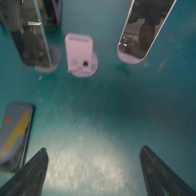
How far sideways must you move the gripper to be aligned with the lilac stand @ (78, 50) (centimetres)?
2.5 cm to the left

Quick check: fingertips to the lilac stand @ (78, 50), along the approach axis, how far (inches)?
7.7 in

